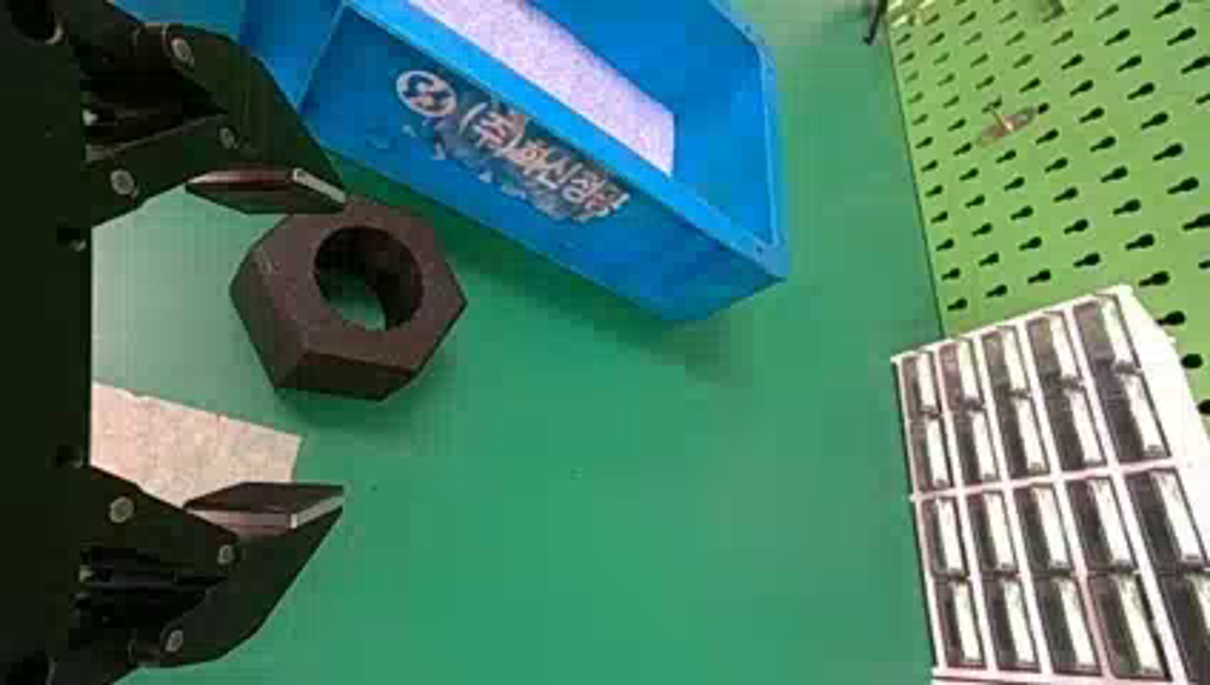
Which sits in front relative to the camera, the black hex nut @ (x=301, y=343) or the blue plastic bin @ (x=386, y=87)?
The black hex nut.
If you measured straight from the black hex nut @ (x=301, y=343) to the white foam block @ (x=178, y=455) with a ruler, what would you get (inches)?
2.8 in.
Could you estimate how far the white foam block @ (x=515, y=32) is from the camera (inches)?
17.9 in.
